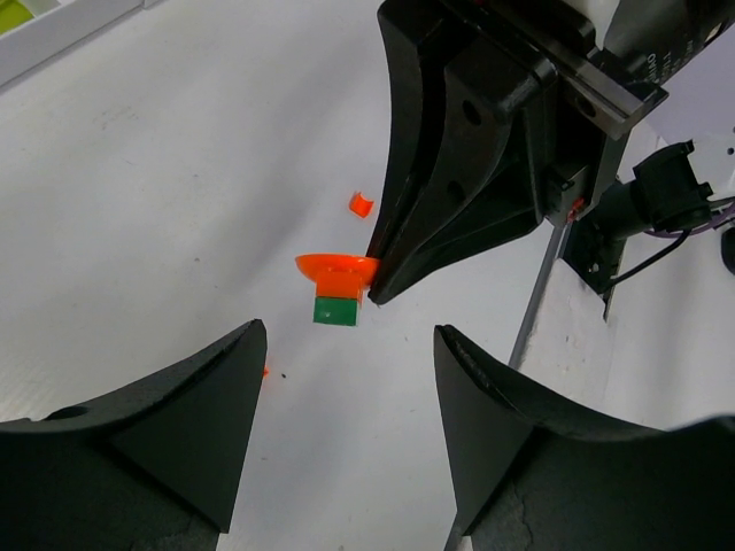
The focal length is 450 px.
If the gripper travels 10 centimetres the way it's pointing, do its fingertips pass the point level with the orange plastic brick seen at x=361, y=206? Answer yes or no.
No
i need to know: does the small dark green lego seen at x=330, y=310 go farther from the camera or closer to the camera when it's moved to the orange plastic brick seen at x=361, y=206?
farther
Is the shortest distance from the small dark green lego seen at x=330, y=310 to the gripper's pointing ray greater than 2.3 centimetres? Answer yes or no.
No
